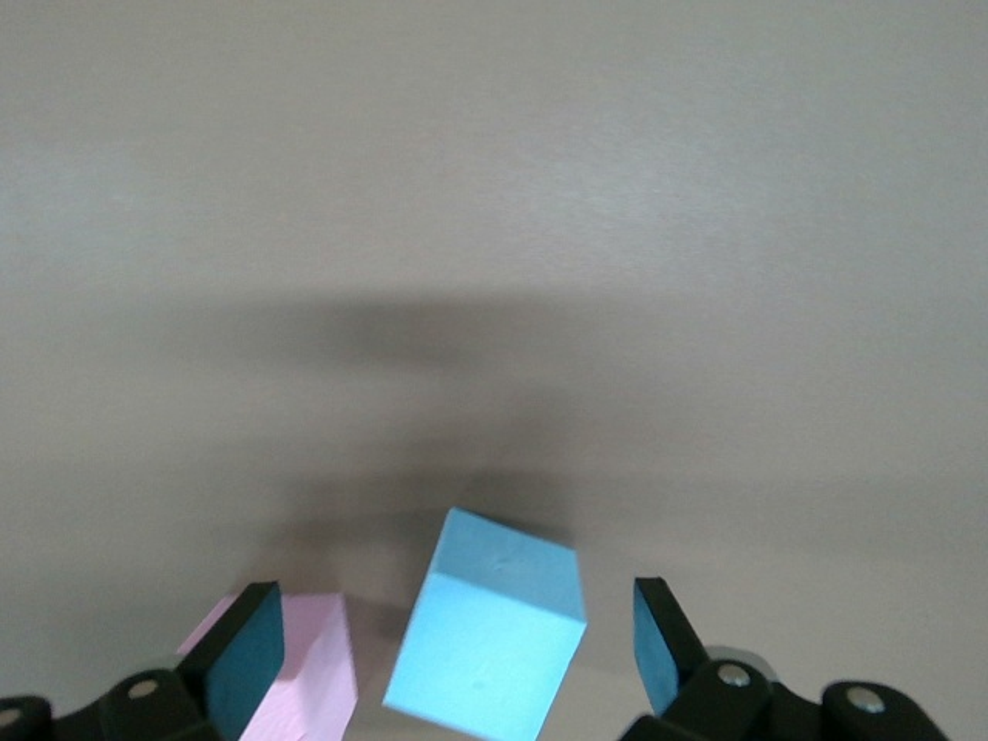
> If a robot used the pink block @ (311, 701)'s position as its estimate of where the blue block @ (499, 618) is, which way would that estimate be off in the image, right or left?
left
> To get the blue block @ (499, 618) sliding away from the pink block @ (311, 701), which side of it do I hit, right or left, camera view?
left
